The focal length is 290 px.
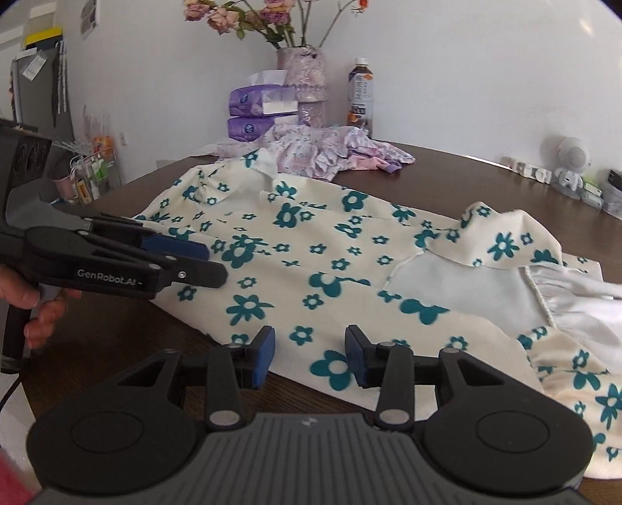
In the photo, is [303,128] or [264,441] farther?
[303,128]

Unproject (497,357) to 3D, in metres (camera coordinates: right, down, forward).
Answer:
(0.108, 0.055, 0.137)

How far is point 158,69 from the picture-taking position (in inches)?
36.01

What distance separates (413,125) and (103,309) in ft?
2.32

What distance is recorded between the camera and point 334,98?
2.208 feet

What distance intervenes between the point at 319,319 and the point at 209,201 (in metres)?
0.24

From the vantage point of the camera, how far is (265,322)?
0.575 feet

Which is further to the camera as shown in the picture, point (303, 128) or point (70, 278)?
point (303, 128)

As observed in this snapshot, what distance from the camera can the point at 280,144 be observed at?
43.5 cm

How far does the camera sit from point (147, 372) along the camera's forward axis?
2.89 inches

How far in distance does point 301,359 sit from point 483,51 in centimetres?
71.2

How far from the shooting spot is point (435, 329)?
0.16 metres

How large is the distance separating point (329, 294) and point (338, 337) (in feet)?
0.12

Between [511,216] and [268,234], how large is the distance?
23.2 centimetres

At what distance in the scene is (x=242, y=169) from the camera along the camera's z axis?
1.067 ft

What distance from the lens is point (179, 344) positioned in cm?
17.4

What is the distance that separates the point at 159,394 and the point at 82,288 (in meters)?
0.10

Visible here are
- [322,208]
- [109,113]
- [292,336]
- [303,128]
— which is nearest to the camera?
[292,336]

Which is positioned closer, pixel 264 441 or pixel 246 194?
pixel 264 441

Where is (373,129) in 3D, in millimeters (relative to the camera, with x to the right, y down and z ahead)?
(160, -342, 677)

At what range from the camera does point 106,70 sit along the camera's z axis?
1082mm

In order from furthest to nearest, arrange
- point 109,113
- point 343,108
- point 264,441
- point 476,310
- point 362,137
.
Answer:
point 109,113, point 343,108, point 362,137, point 476,310, point 264,441

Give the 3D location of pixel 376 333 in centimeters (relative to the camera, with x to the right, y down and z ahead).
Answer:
(3.9, 4.2, 16.8)
